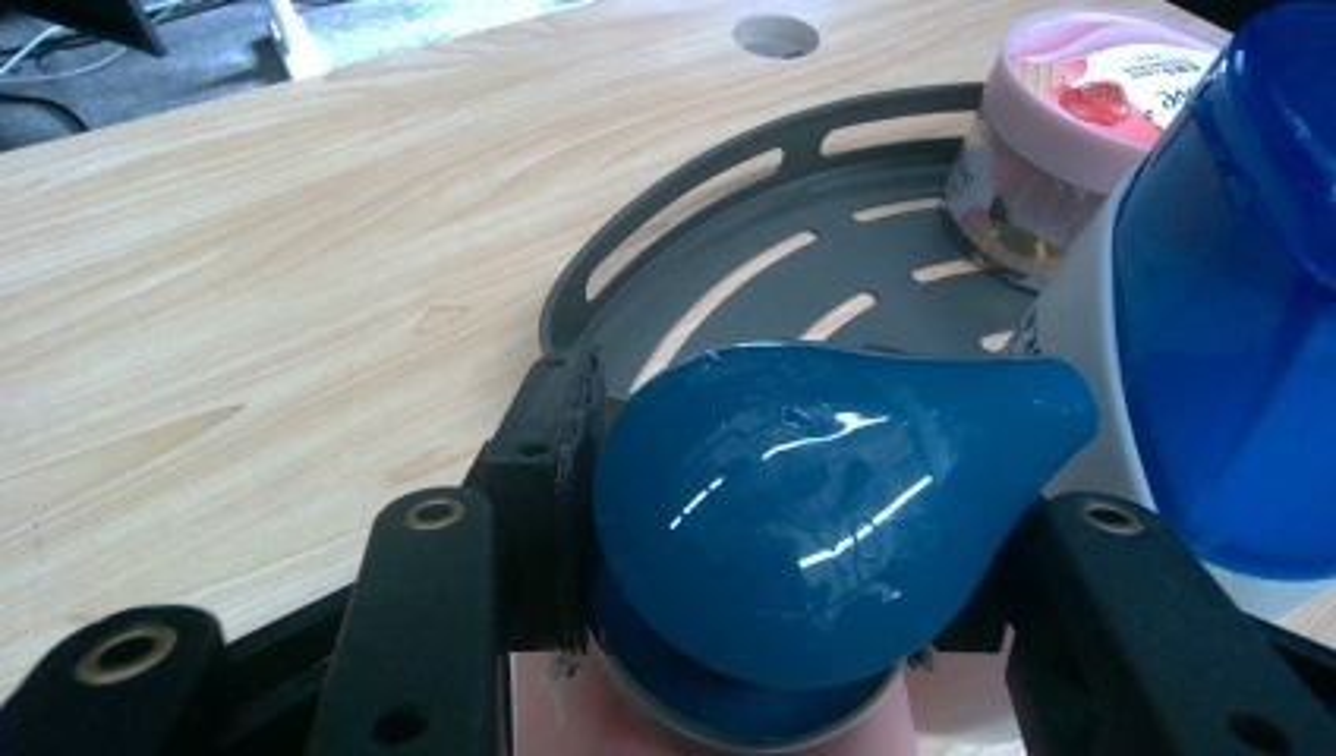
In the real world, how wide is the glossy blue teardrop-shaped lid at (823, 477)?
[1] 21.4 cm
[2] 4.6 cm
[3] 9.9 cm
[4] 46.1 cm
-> 2
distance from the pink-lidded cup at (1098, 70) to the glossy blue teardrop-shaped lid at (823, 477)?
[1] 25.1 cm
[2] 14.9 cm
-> 1
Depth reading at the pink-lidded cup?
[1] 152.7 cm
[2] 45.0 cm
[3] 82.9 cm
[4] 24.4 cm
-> 4
